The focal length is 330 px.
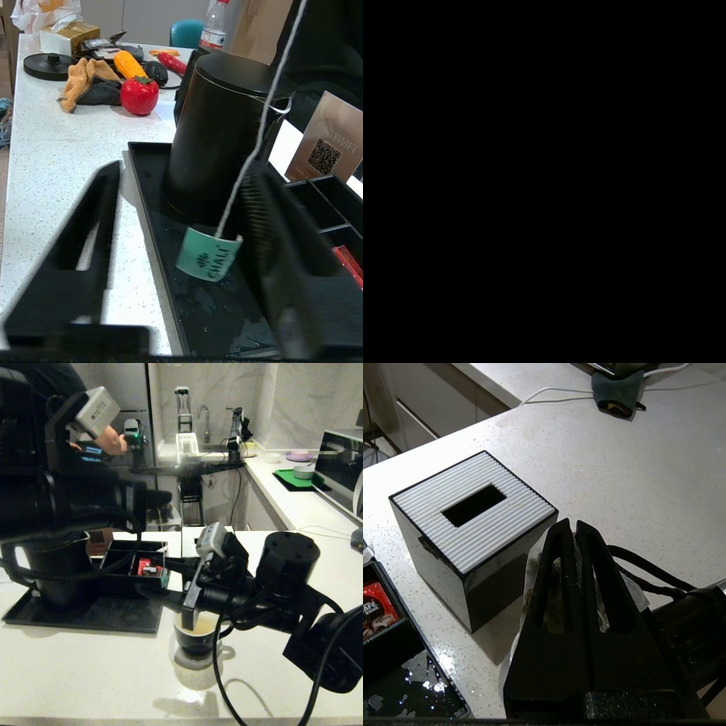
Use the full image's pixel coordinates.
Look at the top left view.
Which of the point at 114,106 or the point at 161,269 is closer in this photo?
the point at 161,269

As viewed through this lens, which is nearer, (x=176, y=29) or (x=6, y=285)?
(x=6, y=285)

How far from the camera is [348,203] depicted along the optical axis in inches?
15.30

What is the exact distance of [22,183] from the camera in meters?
0.441

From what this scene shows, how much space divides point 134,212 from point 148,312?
0.490ft

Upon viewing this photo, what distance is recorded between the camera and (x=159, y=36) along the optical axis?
2056 mm

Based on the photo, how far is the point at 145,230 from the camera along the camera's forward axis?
41.0 centimetres

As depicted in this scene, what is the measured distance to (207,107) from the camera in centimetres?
36.1

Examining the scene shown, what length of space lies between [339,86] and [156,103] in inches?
15.67

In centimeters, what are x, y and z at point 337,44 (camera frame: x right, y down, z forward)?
(32.5, -28.7, 70.0)

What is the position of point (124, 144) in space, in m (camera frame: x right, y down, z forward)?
(-0.102, -0.067, 0.573)

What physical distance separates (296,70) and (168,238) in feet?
1.843

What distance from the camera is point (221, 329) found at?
31.4 cm

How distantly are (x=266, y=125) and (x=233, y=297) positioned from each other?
184mm

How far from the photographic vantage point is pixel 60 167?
1.592 feet

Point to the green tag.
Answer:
(209, 257)

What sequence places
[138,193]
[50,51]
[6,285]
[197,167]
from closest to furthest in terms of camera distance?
[6,285]
[197,167]
[138,193]
[50,51]

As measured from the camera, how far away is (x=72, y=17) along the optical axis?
0.830 meters
